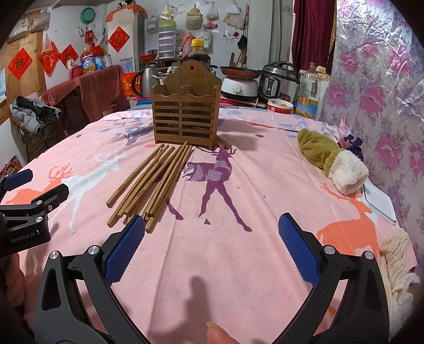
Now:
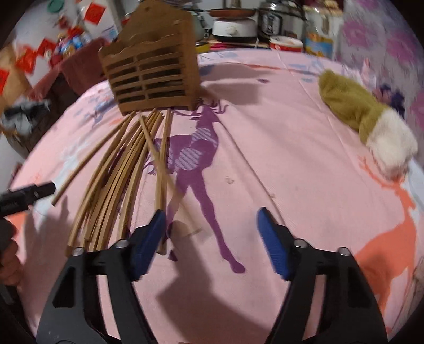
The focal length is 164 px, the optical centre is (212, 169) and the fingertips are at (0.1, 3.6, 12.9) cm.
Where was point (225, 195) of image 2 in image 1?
[237, 193]
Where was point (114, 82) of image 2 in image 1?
[157, 115]
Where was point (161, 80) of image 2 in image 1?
[194, 124]
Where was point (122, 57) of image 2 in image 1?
[169, 100]
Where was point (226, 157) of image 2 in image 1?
[237, 176]
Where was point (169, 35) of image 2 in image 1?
[209, 95]
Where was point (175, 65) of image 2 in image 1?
[207, 116]
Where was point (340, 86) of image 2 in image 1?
[312, 139]
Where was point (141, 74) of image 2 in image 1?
[181, 116]
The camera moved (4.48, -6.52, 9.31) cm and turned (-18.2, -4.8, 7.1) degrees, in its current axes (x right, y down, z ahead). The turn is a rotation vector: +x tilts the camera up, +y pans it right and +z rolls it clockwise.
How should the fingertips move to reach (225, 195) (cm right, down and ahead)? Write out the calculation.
Same point in image 1: (237, 193)
Lens distortion: small
Corrected for the turn = (237, 193) rotated by (18.2, 4.8, -7.1) degrees = (251, 136)
Shift in y = 136 - 195 = -59 px
Pixels from centre = 136 - 169 = -33 px
Depth = (focal length * move down - pixels from centre * move ahead) / shift = (164 * (-6.52) - (-33) * 9.31) / (-59) = (-1069.28 - (-307.23)) / (-59) = -762.05 / (-59) = 12.9 cm
Right of the camera = (x - centre x) * depth / focal length = (225 - 212) * 12.9 / 164 = 1.0 cm
Down from the camera = (y - centre y) * depth / focal length = (195 - 169) * 12.9 / 164 = 2.0 cm
Offset = (right, down, depth) - fingertips = (1.0, 2.0, 12.9) - (0.1, 3.6, 12.9) = (0.9, -1.6, 0.0) cm
Between the fingers? maybe
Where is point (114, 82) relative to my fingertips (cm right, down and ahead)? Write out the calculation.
Same point in image 1: (157, 115)
Lens distortion: too large to triangulate
Estimated depth ≈ 20.5 cm
Right of the camera ≈ -16.0 cm
Down from the camera ≈ -14.3 cm
Offset = (right, down, depth) - fingertips = (-16.0, -14.3, 20.5) - (0.1, 3.6, 12.9) = (-16.1, -17.9, 7.6) cm
Between the fingers? no
